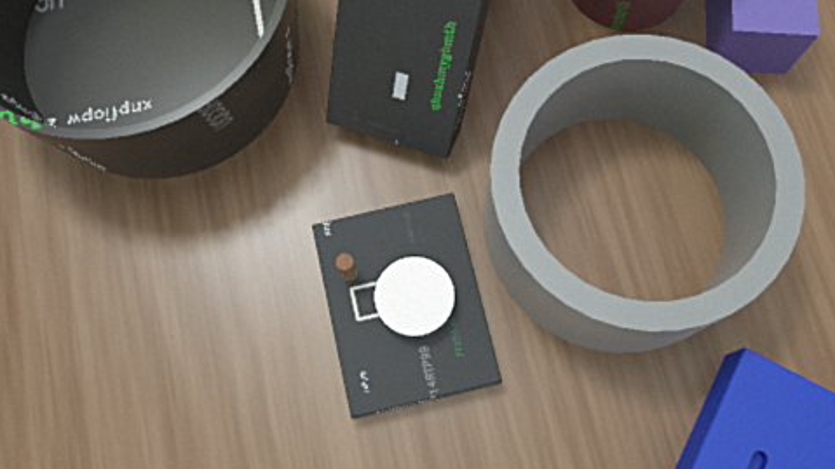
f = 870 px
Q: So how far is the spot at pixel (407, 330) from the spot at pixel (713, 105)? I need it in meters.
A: 0.121 m.
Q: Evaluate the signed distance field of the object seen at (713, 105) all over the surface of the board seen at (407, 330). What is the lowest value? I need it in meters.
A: 0.007 m.
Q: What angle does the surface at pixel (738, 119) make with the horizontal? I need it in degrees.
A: 90°.
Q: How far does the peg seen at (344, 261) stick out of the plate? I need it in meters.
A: 0.017 m.
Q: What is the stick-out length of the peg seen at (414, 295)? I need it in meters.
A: 0.008 m.
